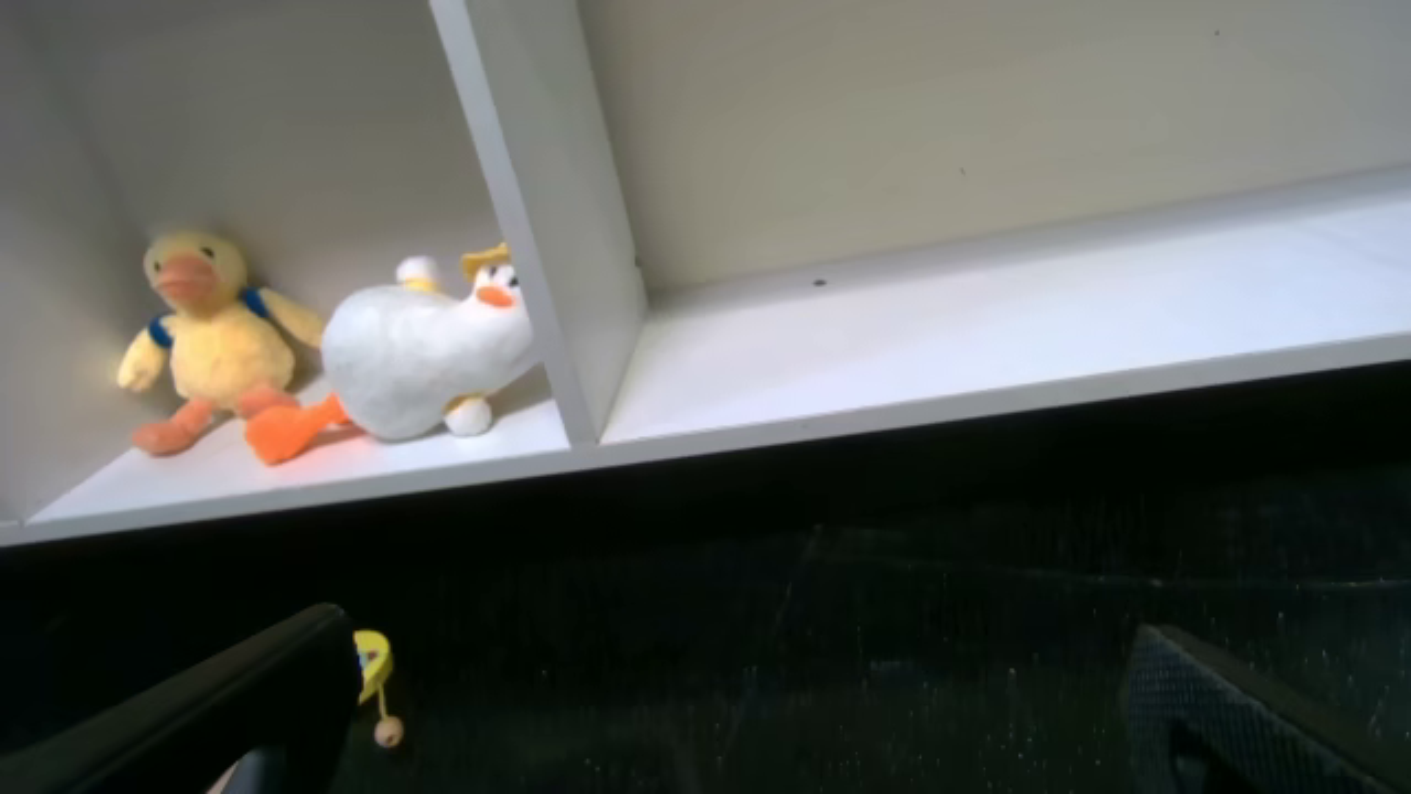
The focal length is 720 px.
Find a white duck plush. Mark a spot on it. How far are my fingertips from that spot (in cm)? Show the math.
Where the fingertips would meet: at (704, 659), depth: about 9.7 cm
White duck plush: at (428, 351), depth: about 34.0 cm
Ahead = object depth - fingertip depth = 34.0 - 9.7 = 24.3 cm
Right of the fingertips: about -12.9 cm
Down from the fingertips: about -5.9 cm
Total distance = sqrt(ahead^2 + right^2 + down^2) = sqrt(24.3^2 + (-12.9)^2 + (-5.9)^2) = 28.1 cm
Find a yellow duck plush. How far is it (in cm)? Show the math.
Pixel: (232, 356)
Opposite edges: (201, 433), (242, 254)
Size in pixels = sqrt((242 - 201)^2 + (433 - 254)^2) = 184 px
Physical size: about 11.2 cm
Distance = focal length * physical size / size in pixels = 720 * 11.2 / 184 = 43.8 cm
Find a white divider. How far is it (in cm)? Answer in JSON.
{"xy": [516, 51], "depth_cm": 29.6}
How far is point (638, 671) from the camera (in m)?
0.32
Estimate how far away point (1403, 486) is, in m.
0.33
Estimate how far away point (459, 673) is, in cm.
34.2
